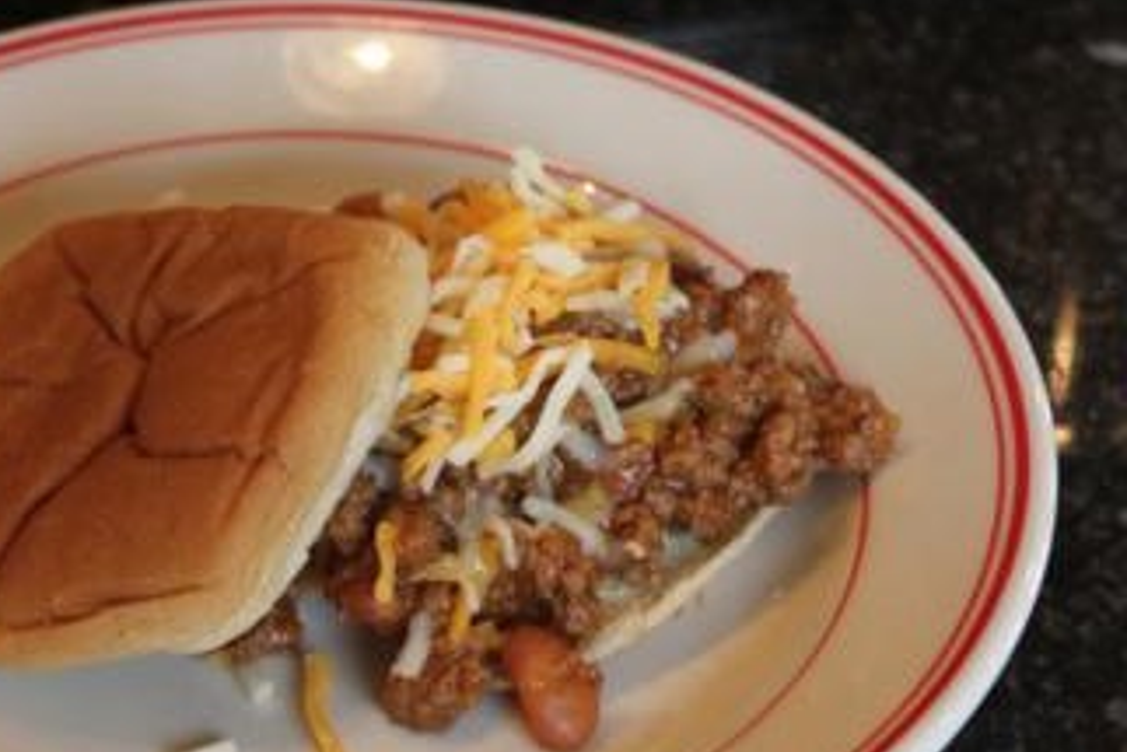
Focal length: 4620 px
1. Need depth of the hamburger bun at x=127, y=438 from the camera. In cm, please.
73.0
2. gripper aperture needed for the baked bean (cm)?
1.3
3. Looking at this picture, how long is the baked bean (cm)?
2.1
